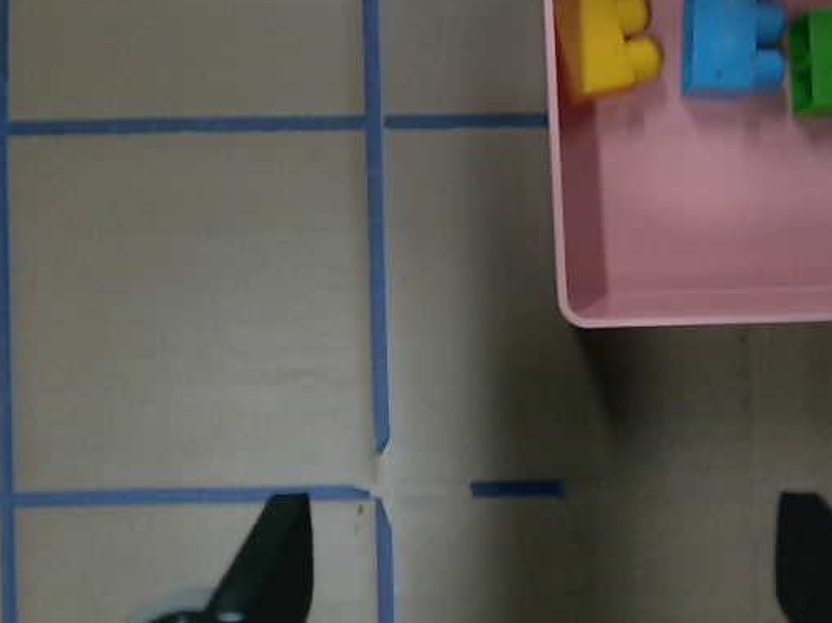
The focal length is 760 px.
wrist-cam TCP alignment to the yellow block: Right 5.6 centimetres and up 12.4 centimetres
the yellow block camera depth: 45.9 centimetres
